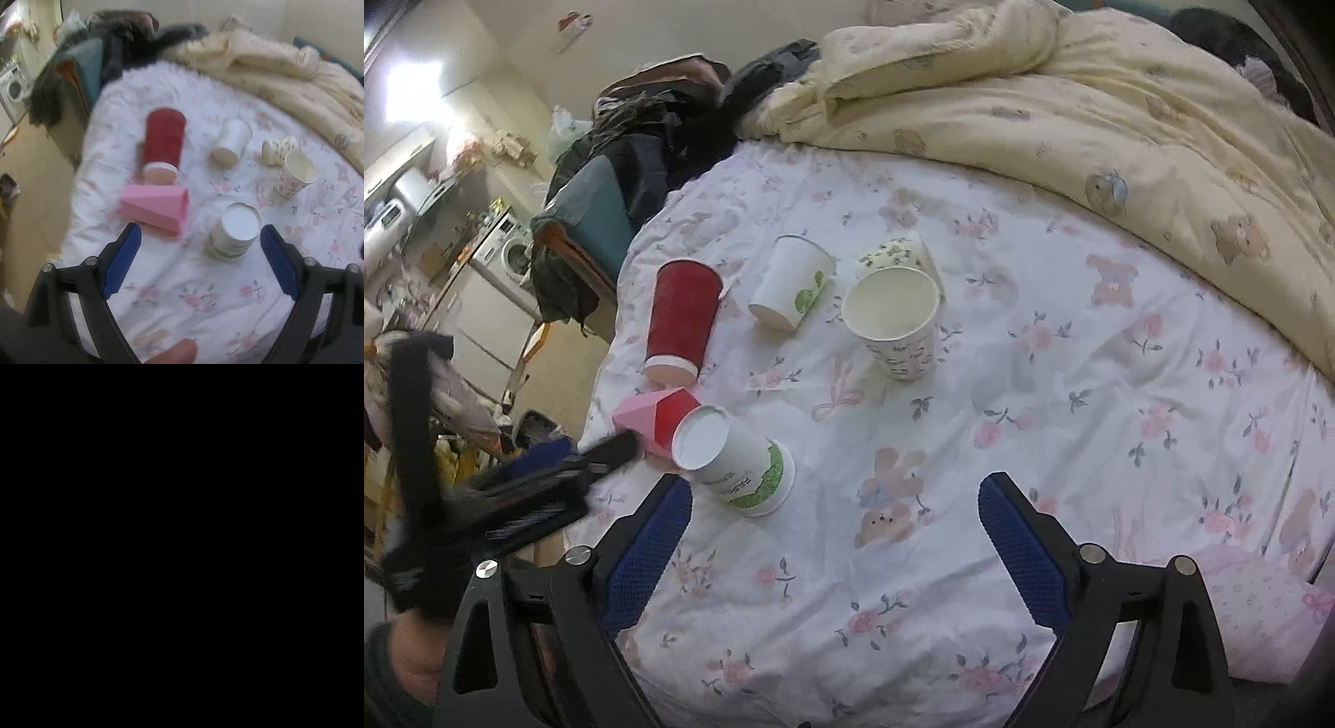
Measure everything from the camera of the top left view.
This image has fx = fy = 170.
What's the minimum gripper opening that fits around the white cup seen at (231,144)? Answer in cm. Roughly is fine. about 6 centimetres
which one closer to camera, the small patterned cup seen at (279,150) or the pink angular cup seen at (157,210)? the pink angular cup
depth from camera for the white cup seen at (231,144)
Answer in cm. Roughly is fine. about 31 centimetres
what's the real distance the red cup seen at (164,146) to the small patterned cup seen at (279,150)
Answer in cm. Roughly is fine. about 22 centimetres
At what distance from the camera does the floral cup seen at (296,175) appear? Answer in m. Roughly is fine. about 0.27 metres
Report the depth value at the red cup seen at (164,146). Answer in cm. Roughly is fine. about 29 centimetres
